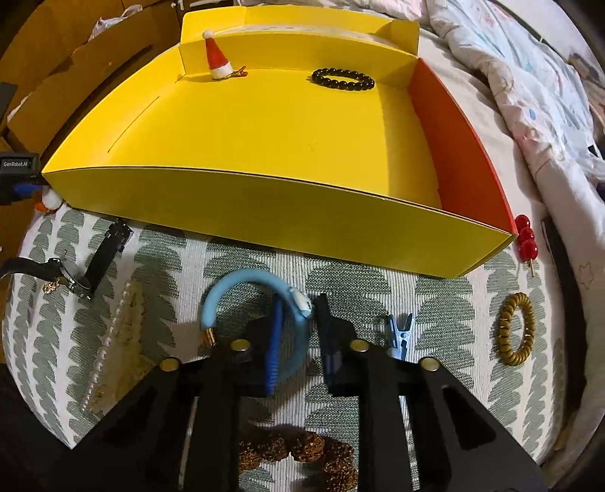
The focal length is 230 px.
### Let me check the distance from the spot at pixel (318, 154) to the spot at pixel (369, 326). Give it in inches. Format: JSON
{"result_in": 4.6}

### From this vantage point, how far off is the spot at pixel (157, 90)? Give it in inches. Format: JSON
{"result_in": 8.5}

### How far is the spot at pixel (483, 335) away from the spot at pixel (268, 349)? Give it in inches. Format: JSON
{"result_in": 5.6}

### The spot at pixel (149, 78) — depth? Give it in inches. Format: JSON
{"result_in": 7.5}

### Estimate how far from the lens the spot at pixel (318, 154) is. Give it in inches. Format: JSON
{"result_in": 6.2}

